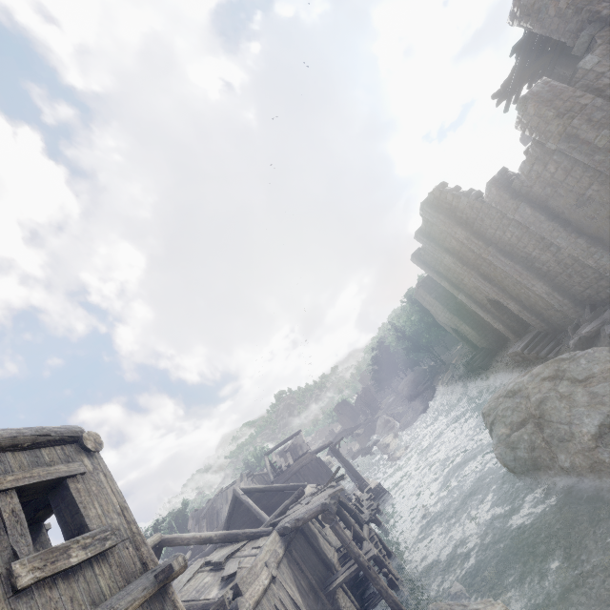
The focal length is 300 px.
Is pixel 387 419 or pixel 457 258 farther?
pixel 387 419

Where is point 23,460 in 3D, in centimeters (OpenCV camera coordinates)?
(-418, 231, 453)

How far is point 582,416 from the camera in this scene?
1048cm

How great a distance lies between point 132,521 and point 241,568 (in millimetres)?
7671

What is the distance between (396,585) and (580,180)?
1906 centimetres

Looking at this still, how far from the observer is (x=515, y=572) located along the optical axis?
33.9 ft

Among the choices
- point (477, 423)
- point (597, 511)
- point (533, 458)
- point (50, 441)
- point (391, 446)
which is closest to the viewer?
point (50, 441)

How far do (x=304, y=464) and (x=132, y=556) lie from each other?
93.5 feet

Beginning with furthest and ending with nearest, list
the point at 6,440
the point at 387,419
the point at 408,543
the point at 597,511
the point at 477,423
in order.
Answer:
the point at 387,419, the point at 477,423, the point at 408,543, the point at 597,511, the point at 6,440

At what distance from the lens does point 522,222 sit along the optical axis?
1647cm

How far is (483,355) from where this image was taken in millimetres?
33375

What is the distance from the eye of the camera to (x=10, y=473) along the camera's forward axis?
4.26 metres

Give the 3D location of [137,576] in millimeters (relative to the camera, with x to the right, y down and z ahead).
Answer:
(-2481, 4022, 4523)

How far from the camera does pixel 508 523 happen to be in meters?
12.5

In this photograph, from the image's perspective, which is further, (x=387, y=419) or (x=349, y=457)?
(x=349, y=457)

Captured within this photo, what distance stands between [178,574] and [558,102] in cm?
1775

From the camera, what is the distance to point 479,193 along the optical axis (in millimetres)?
18438

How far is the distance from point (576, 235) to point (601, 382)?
7.93 meters

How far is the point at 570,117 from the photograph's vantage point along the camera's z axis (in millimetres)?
11070

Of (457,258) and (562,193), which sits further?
(457,258)

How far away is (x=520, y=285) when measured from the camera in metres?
21.2

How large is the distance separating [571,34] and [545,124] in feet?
17.4

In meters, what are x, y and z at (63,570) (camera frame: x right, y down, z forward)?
(-3.04, 3.34, 3.84)
